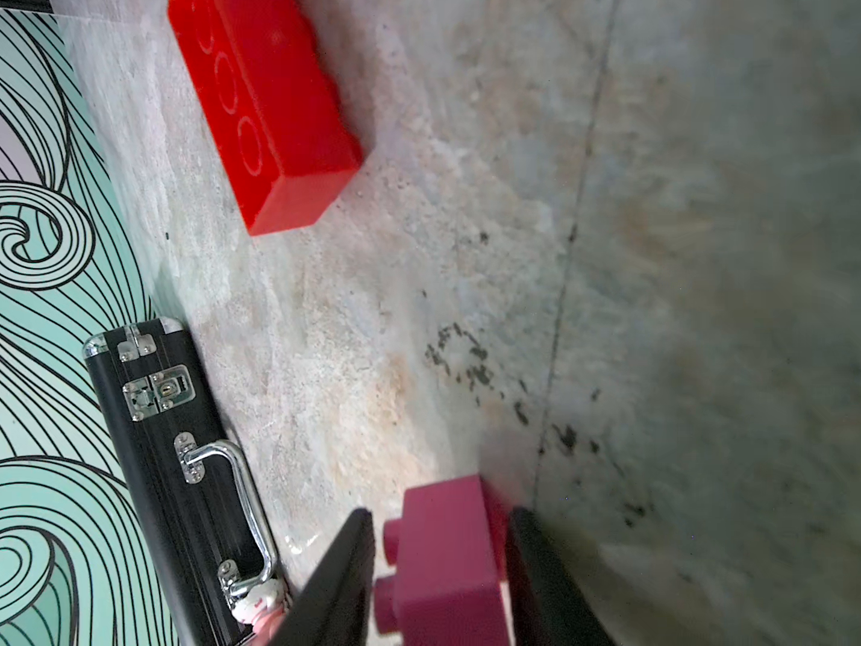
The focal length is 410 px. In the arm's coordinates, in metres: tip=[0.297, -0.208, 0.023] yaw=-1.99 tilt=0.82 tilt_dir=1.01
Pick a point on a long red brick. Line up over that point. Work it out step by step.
Long red brick: at (267, 79)
Spot straight below the gripper: (438, 521)
Offset right in the picture ~ -0.047 m
Offset up in the picture ~ 0.090 m
Picture right, in the arm's axes = (cos(yaw), sin(yaw)) = (cos(-1.99), sin(-1.99)) = (-0.407, -0.913)
Picture up, in the arm's axes = (-sin(yaw), cos(yaw)) = (0.913, -0.407)
Move = offset right * picture right + offset up * picture up = -0.047 * (-0.407, -0.913) + 0.090 * (0.913, -0.407) = (0.101, 0.006) m
Goal = tip + move = (0.297, -0.208) + (0.101, 0.006) = (0.398, -0.202) m
Length of the move = sqrt(0.101**2 + 0.006**2) = 0.101 m
Already lined up (within 0.02 m)? 0.101 >= 0.02, so no
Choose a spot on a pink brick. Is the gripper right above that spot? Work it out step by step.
Pink brick: at (442, 554)
Spot straight below the gripper: (438, 521)
Offset right in the picture ~ 0.012 m
Offset up in the picture ~ 0.010 m, ignoring height (the point only appears below the landing spot because of the viewpoint)
Picture right, in the arm's axes = (cos(yaw), sin(yaw)) = (cos(-1.99), sin(-1.99)) = (-0.407, -0.913)
Picture up, in the arm's axes = (-sin(yaw), cos(yaw)) = (0.913, -0.407)
Move = offset right * picture right + offset up * picture up = 0.012 * (-0.407, -0.913) + 0.010 * (0.913, -0.407) = (0.004, -0.015) m
Goal = tip + move = (0.297, -0.208) + (0.004, -0.015) = (0.301, -0.223) m
Length of the move = sqrt(0.004**2 + (-0.015)**2) = 0.016 m
Lined up (within 0.02 m)? 0.016 < 0.02, so yes
